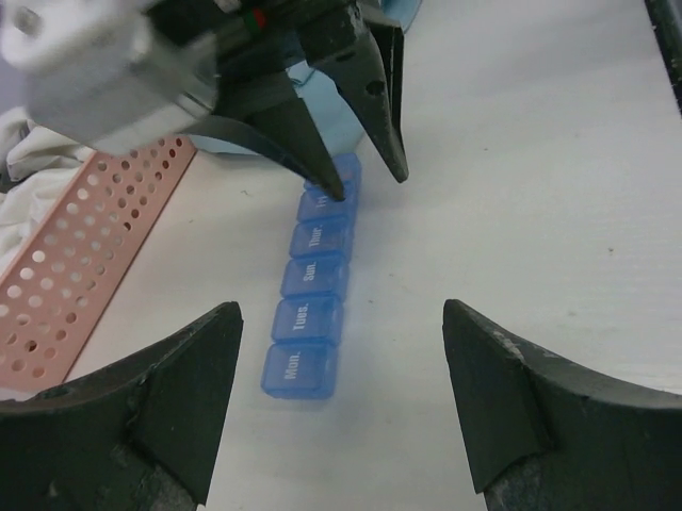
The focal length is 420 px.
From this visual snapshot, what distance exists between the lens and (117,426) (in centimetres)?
6.8

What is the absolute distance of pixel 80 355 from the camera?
337 millimetres

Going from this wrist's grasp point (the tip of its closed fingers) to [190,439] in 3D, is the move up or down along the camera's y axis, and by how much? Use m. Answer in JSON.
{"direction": "down", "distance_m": 0.025}

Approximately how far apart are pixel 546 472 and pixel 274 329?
185 millimetres

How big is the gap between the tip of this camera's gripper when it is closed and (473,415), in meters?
0.058

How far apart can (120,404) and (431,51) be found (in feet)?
1.221

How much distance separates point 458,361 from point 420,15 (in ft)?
1.252

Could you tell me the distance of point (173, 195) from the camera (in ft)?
1.343

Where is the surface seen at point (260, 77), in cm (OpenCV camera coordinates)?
(-4.2, -8.6, 20.0)

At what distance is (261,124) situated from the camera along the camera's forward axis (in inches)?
7.49

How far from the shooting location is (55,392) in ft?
0.243

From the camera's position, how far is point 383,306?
0.800 feet

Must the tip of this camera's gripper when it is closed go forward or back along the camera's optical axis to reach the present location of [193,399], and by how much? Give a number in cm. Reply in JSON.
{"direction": "back", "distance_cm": 4.8}

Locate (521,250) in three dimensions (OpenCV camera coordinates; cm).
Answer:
(9.5, -0.2, 22.6)

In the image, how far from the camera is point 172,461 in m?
0.088

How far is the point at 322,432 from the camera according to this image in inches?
8.57

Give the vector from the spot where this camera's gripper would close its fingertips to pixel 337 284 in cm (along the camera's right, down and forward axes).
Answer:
(-0.4, -0.2, 9.0)

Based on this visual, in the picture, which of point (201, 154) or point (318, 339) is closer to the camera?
point (318, 339)

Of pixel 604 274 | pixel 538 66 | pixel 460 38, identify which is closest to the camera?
pixel 604 274

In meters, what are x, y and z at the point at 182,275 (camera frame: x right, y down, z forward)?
(-0.134, 0.017, 0.336)

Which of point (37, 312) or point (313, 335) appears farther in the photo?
point (37, 312)

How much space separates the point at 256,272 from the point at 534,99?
0.228 meters

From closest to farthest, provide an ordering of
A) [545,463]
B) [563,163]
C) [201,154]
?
[545,463] → [563,163] → [201,154]

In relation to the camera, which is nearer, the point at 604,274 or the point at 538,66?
the point at 604,274

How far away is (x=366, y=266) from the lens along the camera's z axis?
0.868ft

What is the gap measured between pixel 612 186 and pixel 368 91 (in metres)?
0.149

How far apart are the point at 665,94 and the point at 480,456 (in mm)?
250
